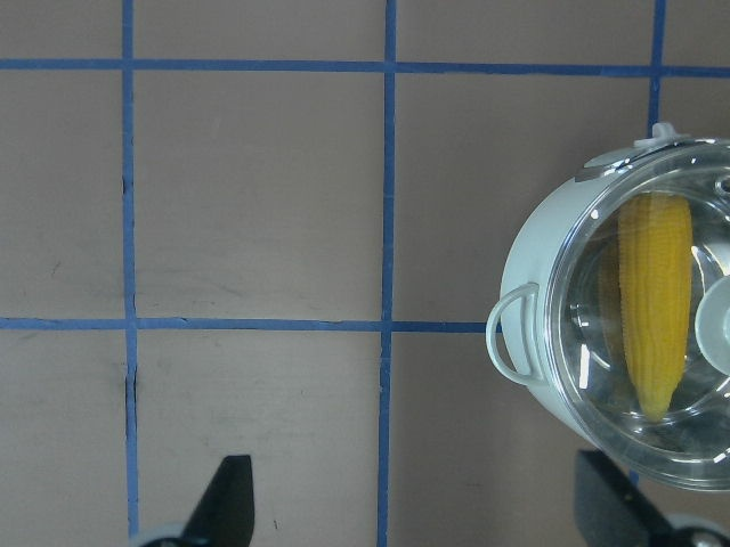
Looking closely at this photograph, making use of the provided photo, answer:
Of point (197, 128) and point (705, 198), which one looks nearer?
point (705, 198)

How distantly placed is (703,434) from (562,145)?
0.873ft

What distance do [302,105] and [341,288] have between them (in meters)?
0.171

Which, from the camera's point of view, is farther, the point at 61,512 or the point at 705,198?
the point at 61,512

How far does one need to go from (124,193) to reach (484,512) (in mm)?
450

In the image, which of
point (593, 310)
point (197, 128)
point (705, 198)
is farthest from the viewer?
point (197, 128)

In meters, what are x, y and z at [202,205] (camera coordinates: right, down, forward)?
(-0.154, -0.062, 0.486)

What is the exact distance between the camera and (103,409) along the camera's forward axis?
497mm

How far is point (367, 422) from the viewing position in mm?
497

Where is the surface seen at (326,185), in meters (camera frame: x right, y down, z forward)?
(-0.040, -0.080, 0.485)

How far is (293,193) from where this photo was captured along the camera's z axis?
0.485 metres

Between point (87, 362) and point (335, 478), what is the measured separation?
0.258m

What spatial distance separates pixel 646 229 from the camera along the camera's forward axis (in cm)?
39.9

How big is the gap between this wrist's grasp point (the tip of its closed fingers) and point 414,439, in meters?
0.353

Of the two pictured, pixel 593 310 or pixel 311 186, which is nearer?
pixel 593 310

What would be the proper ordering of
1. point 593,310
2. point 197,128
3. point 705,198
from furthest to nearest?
point 197,128
point 593,310
point 705,198

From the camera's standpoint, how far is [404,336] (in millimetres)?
493

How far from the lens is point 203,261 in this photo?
0.489 meters

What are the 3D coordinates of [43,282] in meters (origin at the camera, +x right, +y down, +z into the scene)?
(-0.303, 0.009, 0.490)

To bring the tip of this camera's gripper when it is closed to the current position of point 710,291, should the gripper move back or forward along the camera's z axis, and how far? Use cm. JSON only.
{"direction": "forward", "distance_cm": 16.6}

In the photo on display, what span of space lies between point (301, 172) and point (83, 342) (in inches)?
10.18

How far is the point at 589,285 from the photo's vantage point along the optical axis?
0.444 metres

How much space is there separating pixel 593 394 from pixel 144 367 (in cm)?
39.8

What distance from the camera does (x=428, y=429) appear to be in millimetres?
497

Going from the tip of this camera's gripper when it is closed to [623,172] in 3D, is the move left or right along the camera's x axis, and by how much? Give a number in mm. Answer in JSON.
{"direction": "right", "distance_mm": 160}

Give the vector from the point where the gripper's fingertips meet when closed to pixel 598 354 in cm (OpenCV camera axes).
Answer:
(17.7, 1.0, 27.6)

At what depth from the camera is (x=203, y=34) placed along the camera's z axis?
1.564ft
